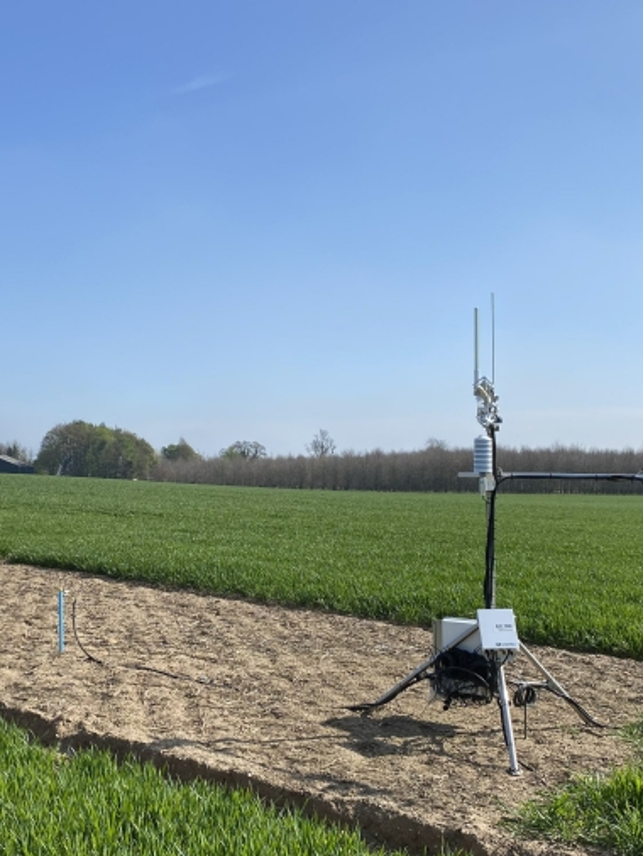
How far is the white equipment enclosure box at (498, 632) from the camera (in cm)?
573.4
